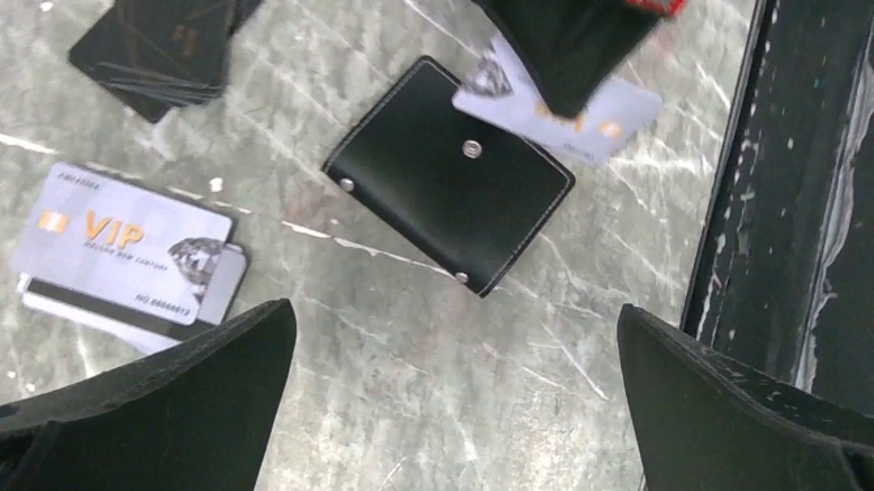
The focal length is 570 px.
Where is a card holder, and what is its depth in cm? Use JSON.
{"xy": [446, 175], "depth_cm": 28.4}
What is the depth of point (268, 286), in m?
0.281
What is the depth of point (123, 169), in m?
0.276
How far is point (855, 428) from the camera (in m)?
0.072
